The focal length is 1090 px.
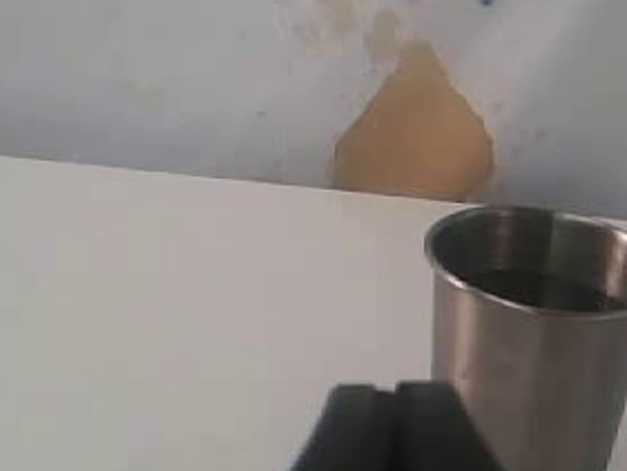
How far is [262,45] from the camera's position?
73.5cm

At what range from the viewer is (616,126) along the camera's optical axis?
73.0 centimetres

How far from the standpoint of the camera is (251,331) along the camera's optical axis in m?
0.567

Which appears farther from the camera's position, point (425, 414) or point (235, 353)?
point (235, 353)

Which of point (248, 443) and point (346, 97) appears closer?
point (248, 443)

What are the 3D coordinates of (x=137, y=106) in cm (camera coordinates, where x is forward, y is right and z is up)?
(76.6, -12.2, 9.0)

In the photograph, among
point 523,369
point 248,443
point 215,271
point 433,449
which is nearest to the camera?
point 433,449

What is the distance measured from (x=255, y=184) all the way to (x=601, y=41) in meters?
0.250

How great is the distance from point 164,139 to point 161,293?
205 millimetres

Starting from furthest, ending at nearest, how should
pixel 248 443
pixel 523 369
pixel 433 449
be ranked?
1. pixel 248 443
2. pixel 523 369
3. pixel 433 449

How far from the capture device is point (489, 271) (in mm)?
429

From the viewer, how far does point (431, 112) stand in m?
0.742

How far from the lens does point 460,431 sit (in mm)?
102

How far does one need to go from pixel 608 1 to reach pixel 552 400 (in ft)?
1.299

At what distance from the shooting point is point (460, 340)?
0.378 metres

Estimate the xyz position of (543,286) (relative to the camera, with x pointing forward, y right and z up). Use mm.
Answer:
(429, 90, -20)

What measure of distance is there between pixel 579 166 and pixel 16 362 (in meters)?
0.402

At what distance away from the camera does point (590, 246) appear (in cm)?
42.0

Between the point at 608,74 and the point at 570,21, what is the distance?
0.045 meters

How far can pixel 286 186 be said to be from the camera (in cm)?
75.2

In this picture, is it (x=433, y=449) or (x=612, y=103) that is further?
(x=612, y=103)

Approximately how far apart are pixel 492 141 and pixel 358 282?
0.180 m

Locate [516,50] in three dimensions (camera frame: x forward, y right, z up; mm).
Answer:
(715, 135, 123)
